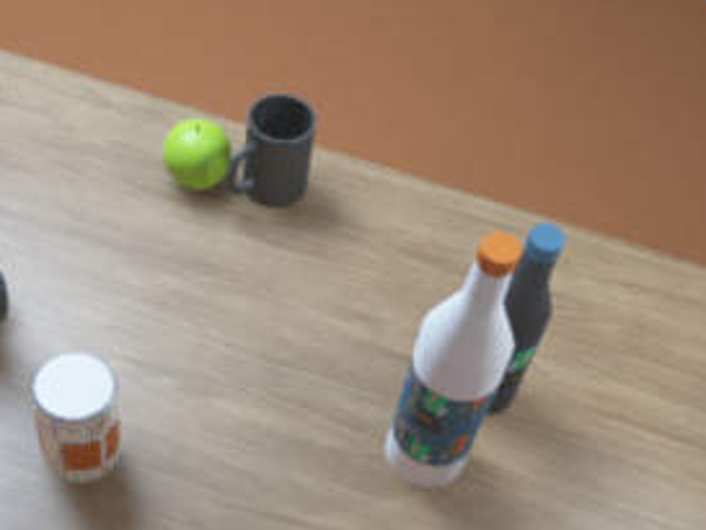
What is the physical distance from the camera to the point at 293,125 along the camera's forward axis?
50.44 inches

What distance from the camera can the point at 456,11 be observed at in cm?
255.9

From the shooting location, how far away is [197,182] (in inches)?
49.36

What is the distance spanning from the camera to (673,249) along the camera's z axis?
220.5cm

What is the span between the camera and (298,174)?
1.257 m
